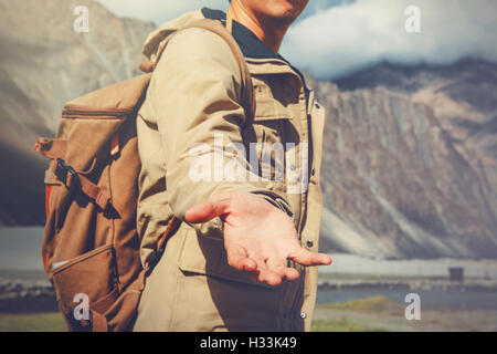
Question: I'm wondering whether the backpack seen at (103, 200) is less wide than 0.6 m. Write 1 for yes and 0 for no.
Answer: 1

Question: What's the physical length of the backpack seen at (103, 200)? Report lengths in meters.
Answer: Roughly 0.61 m

